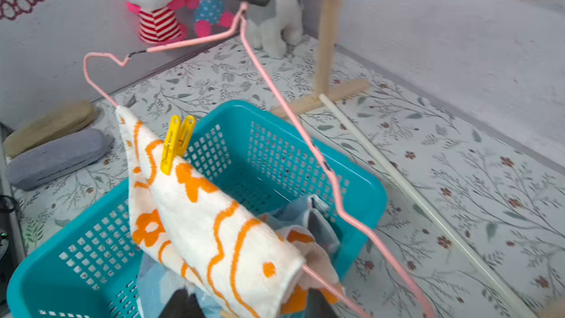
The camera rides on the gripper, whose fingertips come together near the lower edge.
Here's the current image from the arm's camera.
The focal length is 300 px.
Q: Do you know how far the fingertips are from the blue basket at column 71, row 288 in cm? A rough figure will do. Leave out the unit.
A: 35
